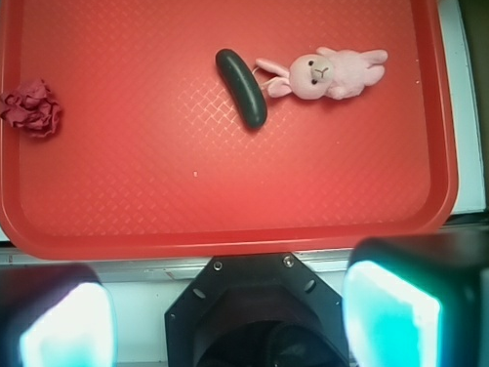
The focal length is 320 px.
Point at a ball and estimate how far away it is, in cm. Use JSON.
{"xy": [30, 108], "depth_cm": 27.5}
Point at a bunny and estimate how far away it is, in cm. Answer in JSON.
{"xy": [326, 74], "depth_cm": 26.2}
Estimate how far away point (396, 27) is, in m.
0.303
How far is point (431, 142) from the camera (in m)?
0.293
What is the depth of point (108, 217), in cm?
28.4
